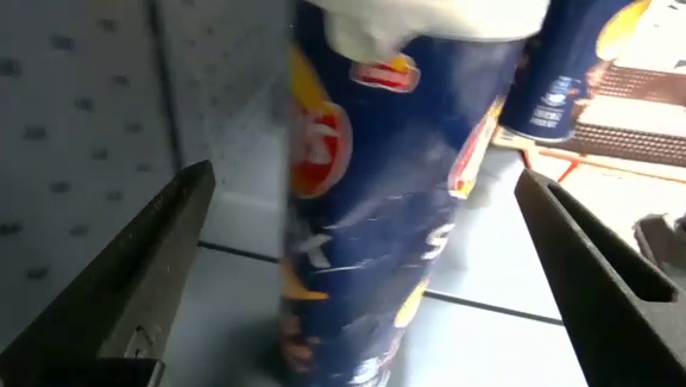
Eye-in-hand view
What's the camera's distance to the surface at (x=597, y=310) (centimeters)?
Estimated at 8.4 cm.
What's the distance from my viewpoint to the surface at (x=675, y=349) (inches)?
Around 2.6 in.
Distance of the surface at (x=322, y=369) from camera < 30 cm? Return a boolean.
True
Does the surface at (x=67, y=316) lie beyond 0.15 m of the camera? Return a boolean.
False
